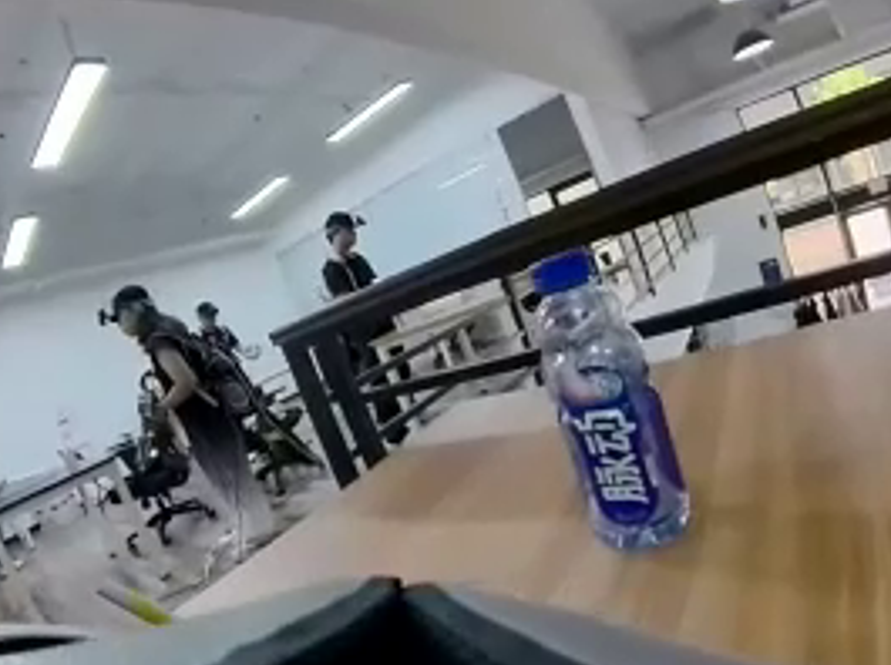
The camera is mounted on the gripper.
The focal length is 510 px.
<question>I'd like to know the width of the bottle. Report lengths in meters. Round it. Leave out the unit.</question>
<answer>0.06</answer>
